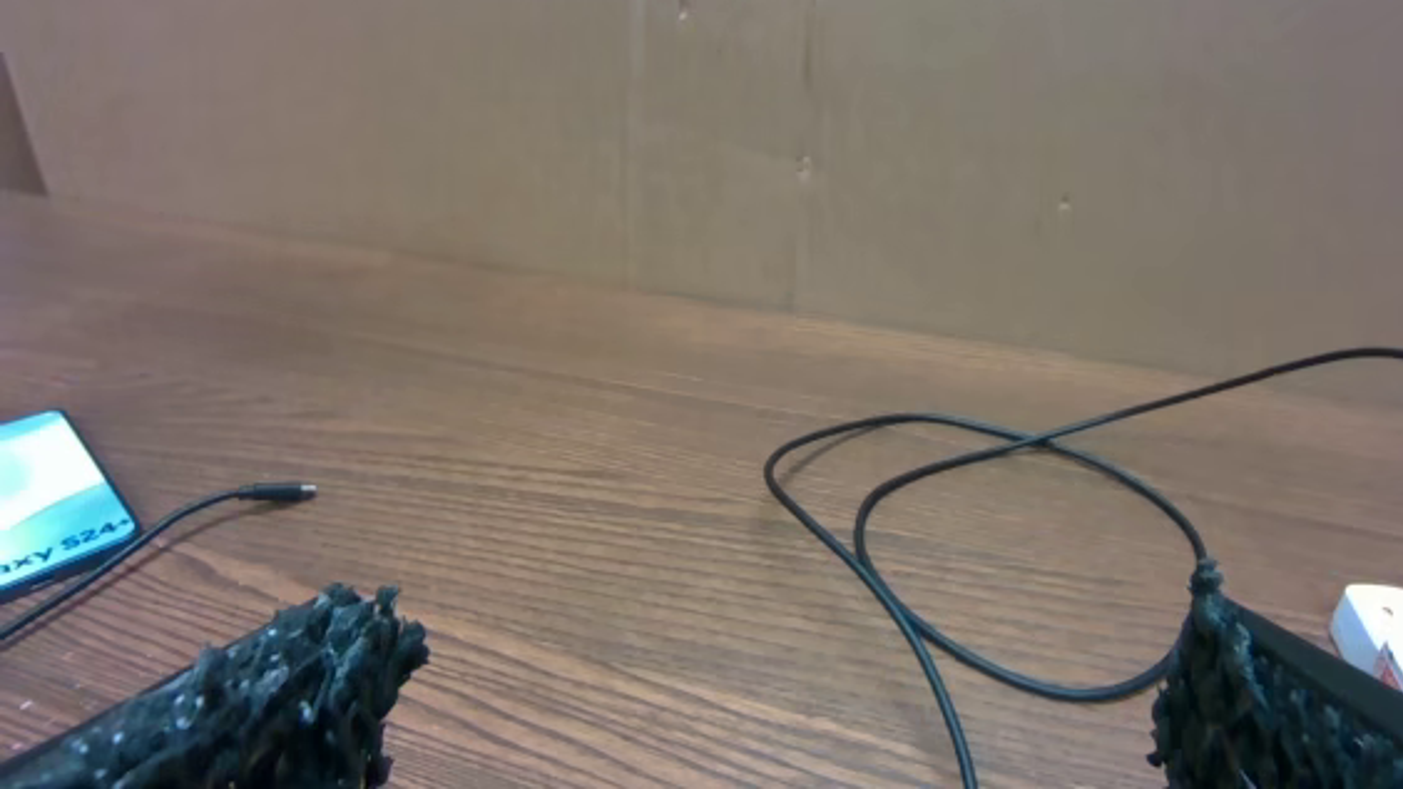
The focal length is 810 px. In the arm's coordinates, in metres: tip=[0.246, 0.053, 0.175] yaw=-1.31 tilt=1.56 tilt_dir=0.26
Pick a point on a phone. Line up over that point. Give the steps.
Phone: at (68, 523)
Where the gripper would land: below the picture
Gap right in the picture ≈ -0.323 m
Gap up in the picture ≈ 0.223 m
Picture right, in the arm's axes = (cos(yaw), sin(yaw)) = (cos(-1.31), sin(-1.31)) = (0.258, -0.966)
Picture up, in the arm's axes = (-sin(yaw), cos(yaw)) = (0.966, 0.258)
Move = gap right × picture right + gap up × picture up = -0.323 × (0.258, -0.966) + 0.223 × (0.966, 0.258) = (0.132, 0.370) m
New position = tip + move = (0.246, 0.053) + (0.132, 0.370) = (0.378, 0.423) m
Distance to move = √(0.132² + 0.370²) = 0.393 m
Lined up before the move (within 0.02 m)? 0.393 ≥ 0.02, so no
